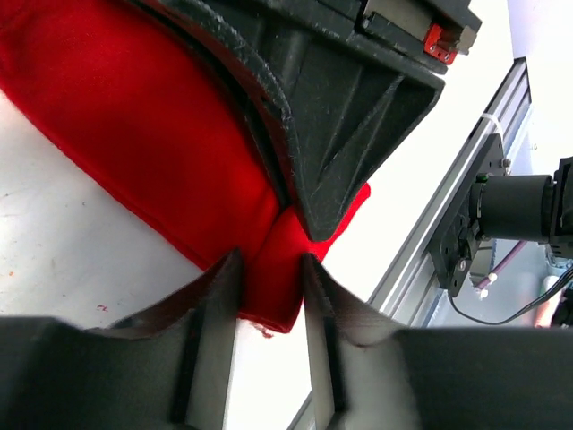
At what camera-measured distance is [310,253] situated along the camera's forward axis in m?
0.15

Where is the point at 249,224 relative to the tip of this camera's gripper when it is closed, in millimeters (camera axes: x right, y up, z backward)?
(-10, 15, -4)

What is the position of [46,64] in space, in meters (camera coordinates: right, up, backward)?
(-0.073, 0.047, -0.106)

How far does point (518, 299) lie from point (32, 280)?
0.63 meters

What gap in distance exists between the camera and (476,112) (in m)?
0.38

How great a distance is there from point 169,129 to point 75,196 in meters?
0.04

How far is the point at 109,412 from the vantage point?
0.05 metres

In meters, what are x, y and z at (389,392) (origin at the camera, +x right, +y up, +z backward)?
(0.012, -0.020, -0.040)

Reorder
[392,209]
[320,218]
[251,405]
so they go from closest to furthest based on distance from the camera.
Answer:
[320,218] < [251,405] < [392,209]

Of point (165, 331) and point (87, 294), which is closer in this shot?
point (165, 331)

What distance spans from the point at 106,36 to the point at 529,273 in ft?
2.25

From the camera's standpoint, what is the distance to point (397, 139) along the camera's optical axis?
0.13 m

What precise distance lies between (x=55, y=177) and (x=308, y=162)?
0.270 feet

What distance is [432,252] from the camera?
0.980 ft

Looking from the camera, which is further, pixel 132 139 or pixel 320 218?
pixel 320 218

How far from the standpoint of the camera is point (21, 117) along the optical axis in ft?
0.34

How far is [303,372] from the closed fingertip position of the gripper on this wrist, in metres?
0.09

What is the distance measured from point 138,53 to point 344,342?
0.406 ft

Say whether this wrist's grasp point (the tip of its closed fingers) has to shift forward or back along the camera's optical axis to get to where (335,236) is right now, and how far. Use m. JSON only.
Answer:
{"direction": "forward", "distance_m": 0.028}

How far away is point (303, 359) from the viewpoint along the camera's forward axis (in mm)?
196

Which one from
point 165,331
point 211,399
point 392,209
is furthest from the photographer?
point 392,209

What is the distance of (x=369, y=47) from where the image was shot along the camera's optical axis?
94mm

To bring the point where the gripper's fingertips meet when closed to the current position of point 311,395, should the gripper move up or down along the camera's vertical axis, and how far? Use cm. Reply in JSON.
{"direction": "down", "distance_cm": 8.5}

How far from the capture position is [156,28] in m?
0.13

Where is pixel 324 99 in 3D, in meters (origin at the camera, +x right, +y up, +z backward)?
(0.013, 0.038, -0.112)

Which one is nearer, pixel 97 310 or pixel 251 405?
pixel 97 310

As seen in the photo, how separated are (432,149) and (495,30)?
233 millimetres
